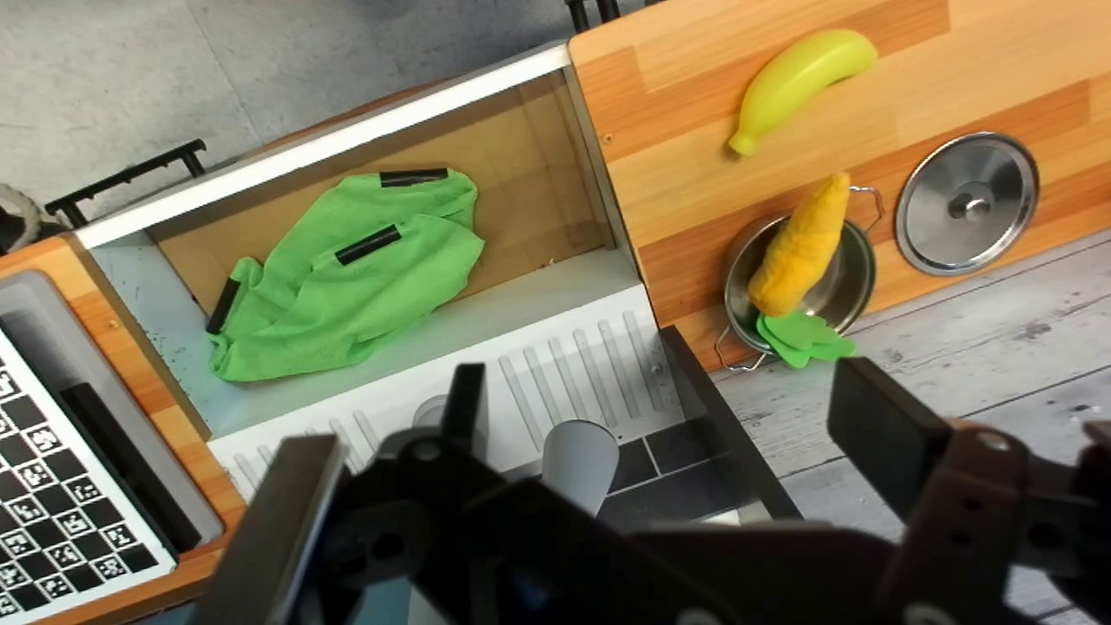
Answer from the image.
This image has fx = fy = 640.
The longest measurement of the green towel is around 9.9 inches.
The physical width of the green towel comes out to 4.4 inches.
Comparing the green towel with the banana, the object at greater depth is the green towel.
